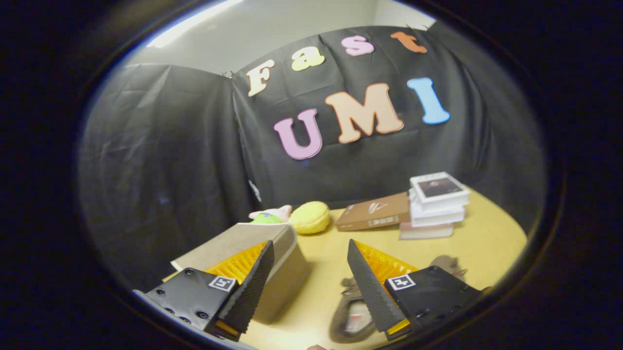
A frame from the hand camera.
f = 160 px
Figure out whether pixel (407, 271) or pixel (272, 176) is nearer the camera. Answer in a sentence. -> It's pixel (407, 271).
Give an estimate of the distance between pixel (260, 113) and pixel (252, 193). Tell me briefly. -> Around 65.6 cm, point to point.
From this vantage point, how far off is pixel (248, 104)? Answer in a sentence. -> I'd estimate 101.1 cm.
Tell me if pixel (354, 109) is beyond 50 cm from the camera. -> yes
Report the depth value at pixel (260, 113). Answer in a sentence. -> Pixel (260, 113) sits about 98.7 cm away.
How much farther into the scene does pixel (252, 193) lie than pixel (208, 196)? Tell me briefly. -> 32.2 cm, approximately.
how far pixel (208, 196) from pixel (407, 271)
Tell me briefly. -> Just about 93.0 cm.
